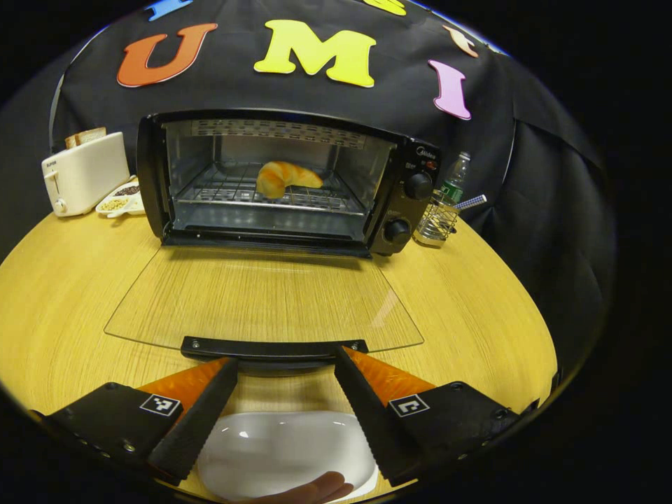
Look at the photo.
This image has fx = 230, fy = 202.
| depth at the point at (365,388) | 9.2 cm |
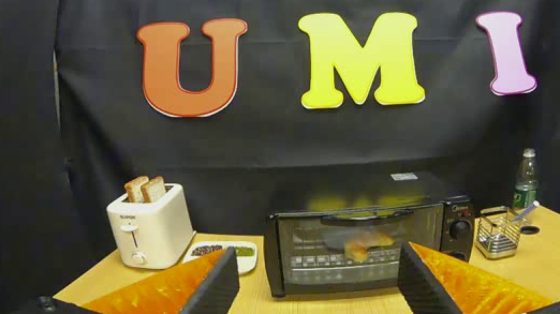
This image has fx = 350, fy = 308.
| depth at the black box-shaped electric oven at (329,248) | 50.5 cm |
